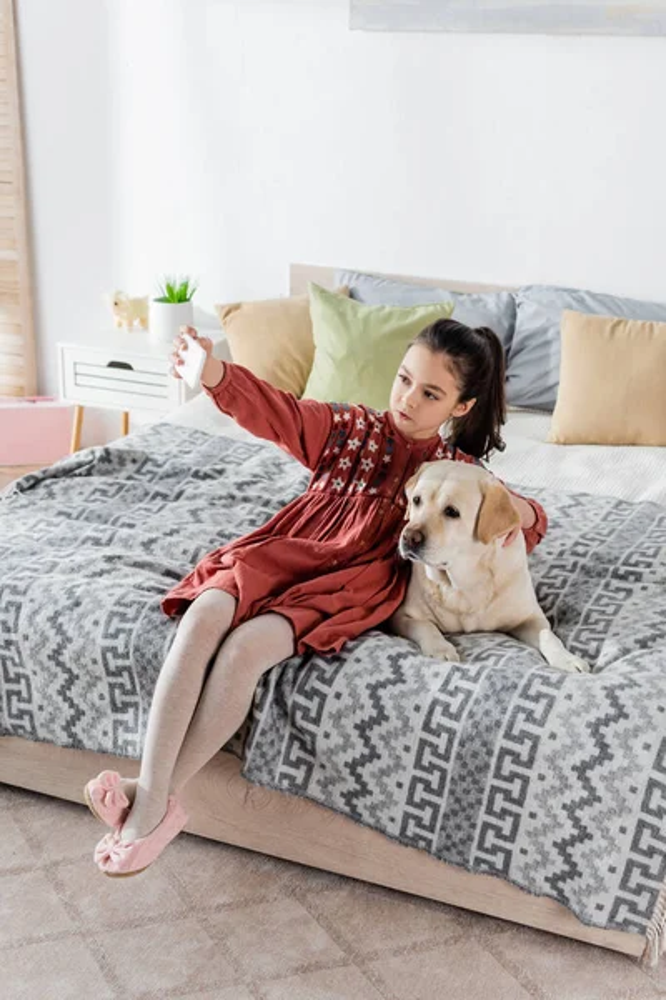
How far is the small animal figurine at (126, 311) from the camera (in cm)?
392.0
